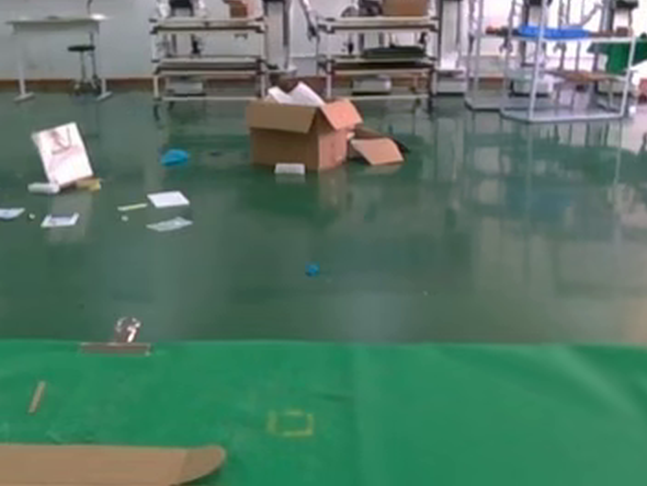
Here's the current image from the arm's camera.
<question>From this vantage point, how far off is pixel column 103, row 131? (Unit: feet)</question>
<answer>18.2</answer>
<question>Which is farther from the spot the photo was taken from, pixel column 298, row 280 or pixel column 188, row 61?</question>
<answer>pixel column 188, row 61</answer>
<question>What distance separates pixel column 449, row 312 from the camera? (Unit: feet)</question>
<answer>9.8</answer>
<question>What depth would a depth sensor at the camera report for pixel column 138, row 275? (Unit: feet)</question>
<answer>10.6</answer>
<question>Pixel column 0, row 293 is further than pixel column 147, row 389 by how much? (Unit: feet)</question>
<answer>7.6</answer>
